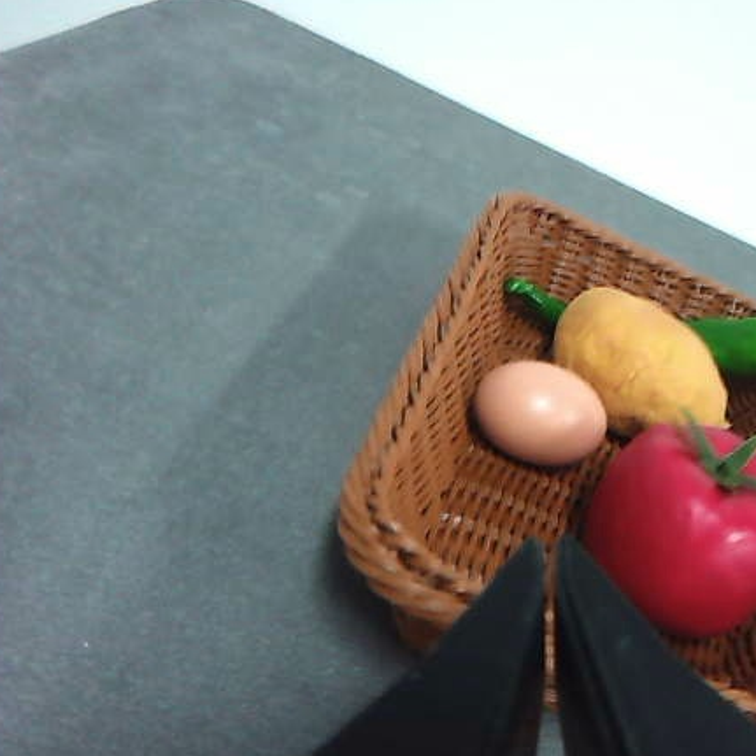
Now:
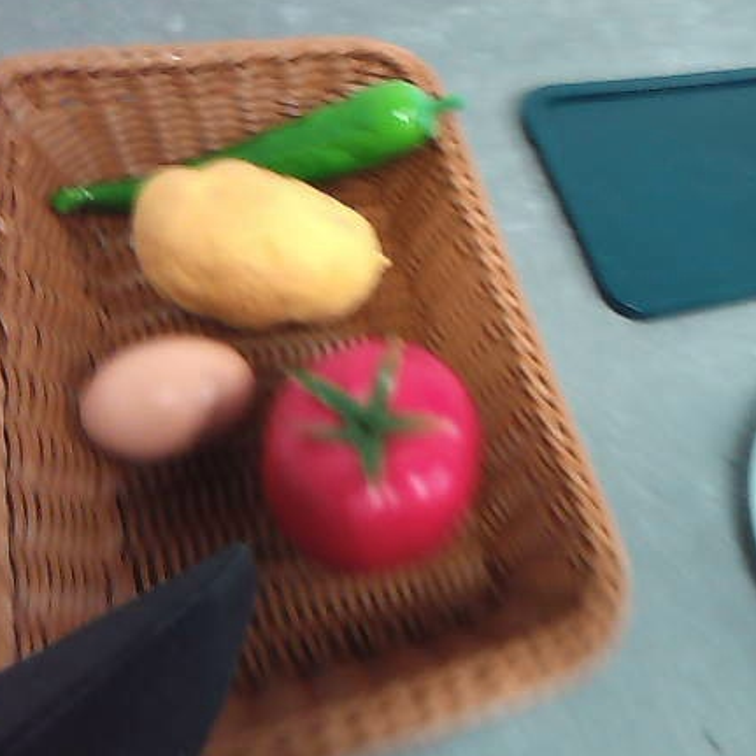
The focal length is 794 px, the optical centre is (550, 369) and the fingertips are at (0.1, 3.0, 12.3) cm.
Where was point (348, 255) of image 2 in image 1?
[712, 394]
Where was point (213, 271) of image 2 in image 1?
[616, 348]
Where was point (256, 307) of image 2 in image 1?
[628, 392]
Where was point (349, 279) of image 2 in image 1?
[704, 412]
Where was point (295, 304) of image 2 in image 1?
[659, 404]
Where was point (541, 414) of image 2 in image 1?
out of view
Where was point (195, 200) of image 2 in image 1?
[626, 305]
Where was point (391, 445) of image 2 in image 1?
[738, 491]
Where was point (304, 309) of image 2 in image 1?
[662, 413]
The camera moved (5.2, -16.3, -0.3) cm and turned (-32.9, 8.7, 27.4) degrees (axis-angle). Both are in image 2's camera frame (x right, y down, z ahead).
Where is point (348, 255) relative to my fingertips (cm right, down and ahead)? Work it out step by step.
Match in image 1: (712, 394)
Lens distortion: small
With the camera's turn undone = (712, 394) rotated by (32.9, -8.7, -27.4) degrees = (479, -153)
Parallax in y = -153 - 255 = -408 px
Pixels from centre = -153 - 369 = -522 px
Depth = (focal length · move down - pixels from centre · move ahead) / parallax = (794 · (-16.3) - (-522) · (-0.3)) / (-408) = (-12942.2 - 156.6) / (-408) = -13098.8 / (-408) = 32.1 cm
Right of the camera = (x - centre x) · depth / focal length = (348 - 550) · 32.1 / 794 = -8.2 cm
Down from the camera = (y - centre y) · depth / focal length = (255 - 369) · 32.1 / 794 = -4.6 cm
Offset = (right, down, depth) - fingertips = (-8.2, -4.6, 32.1) - (0.1, 3.0, 12.3) = (-8.3, -7.6, 19.8) cm
Between the fingers? no
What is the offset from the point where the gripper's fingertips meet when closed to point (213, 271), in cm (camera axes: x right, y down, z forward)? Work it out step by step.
Match in image 1: (616, 348)
Lens distortion: small
With the camera's turn undone = (616, 348) rotated by (32.9, -8.7, -27.4) degrees = (350, -160)
Parallax in y = -160 - 271 = -431 px
Pixels from centre = -160 - 369 = -529 px
Depth = (focal length · move down - pixels from centre · move ahead) / parallax = (794 · (-16.3) - (-529) · (-0.3)) / (-431) = (-12942.2 - 158.7) / (-431) = -13100.9 / (-431) = 30.4 cm
Right of the camera = (x - centre x) · depth / focal length = (213 - 550) · 30.4 / 794 = -12.9 cm
Down from the camera = (y - centre y) · depth / focal length = (271 - 369) · 30.4 / 794 = -3.8 cm
Offset = (right, down, depth) - fingertips = (-12.9, -3.8, 30.4) - (0.1, 3.0, 12.3) = (-13.0, -6.8, 18.1) cm
Between the fingers? no
